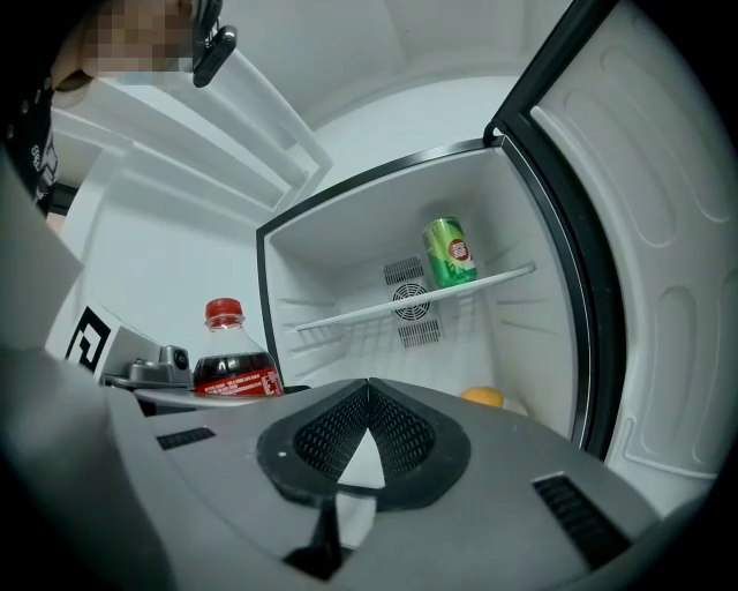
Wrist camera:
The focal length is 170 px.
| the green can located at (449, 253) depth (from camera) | 23.6 cm |
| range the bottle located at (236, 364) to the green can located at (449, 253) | 26.9 cm |
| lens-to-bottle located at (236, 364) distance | 8.8 cm |
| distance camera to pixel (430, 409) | 6.6 cm |
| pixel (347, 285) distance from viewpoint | 43.4 cm |
